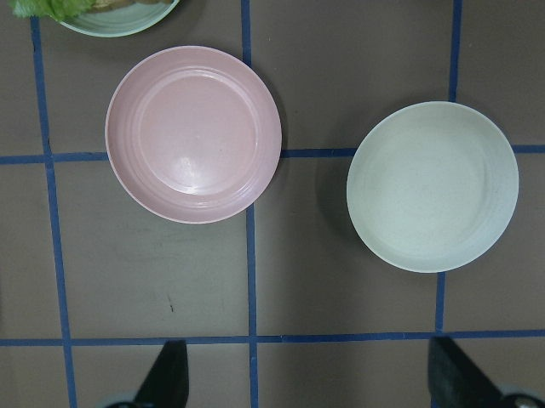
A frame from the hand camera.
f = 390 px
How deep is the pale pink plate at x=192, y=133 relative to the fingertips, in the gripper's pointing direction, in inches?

12.8 inches

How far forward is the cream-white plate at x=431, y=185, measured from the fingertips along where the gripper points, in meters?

0.329 meters

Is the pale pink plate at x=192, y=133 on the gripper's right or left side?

left

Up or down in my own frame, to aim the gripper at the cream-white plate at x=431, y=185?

up

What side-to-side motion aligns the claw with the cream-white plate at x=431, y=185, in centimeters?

17.5 centimeters right

